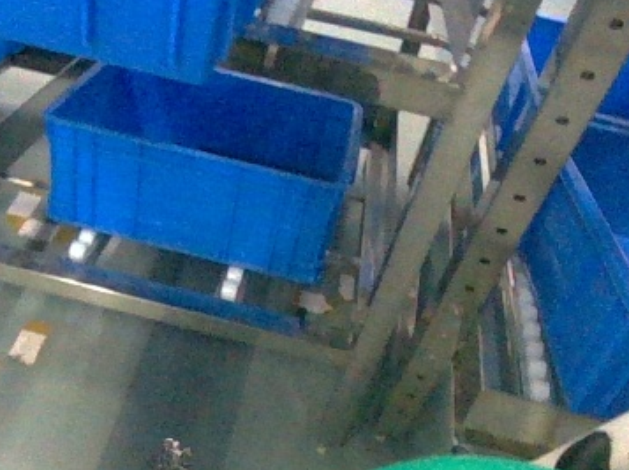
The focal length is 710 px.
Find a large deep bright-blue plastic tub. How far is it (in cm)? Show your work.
Position in the image: (229, 168)
Endpoints: (46, 123), (342, 195)
Span in the image = √((342 - 46)² + (195 - 123)²) = 305 px
True span ≈ 40.8 cm
Distance from the camera = focal length × true span / span in the image = 710 × 40.8 / 305 = 95.0 cm
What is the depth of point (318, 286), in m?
1.36
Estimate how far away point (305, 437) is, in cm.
115.3
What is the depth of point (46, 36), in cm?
51.6
